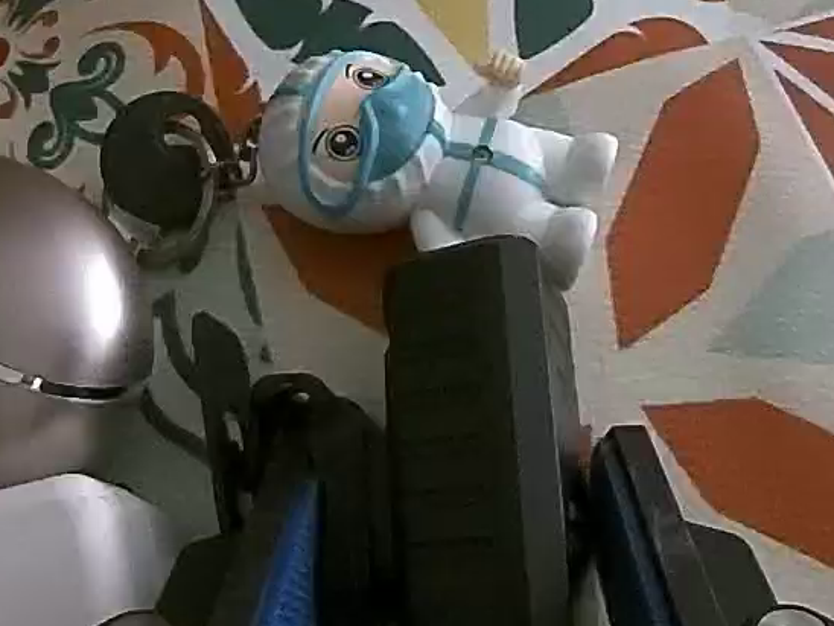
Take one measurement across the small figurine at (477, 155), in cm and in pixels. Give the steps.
Real size ≈ 4.8 cm
Edges: (269, 103), (601, 187)
Size in the image = √((601 − 269)² + (187 − 103)²) = 342 px
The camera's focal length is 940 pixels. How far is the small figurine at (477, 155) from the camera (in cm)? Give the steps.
Distance from the camera = focal length × real size ÷ size in the image = 940 × 4.8 ÷ 342 = 13.2 cm
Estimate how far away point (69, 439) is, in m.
0.116
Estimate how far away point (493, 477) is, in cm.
10.2
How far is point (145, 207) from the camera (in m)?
0.147
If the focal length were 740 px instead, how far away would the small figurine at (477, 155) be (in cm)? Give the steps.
Distance from the camera = focal length × real size ÷ size in the image = 740 × 4.8 ÷ 342 = 10.4 cm
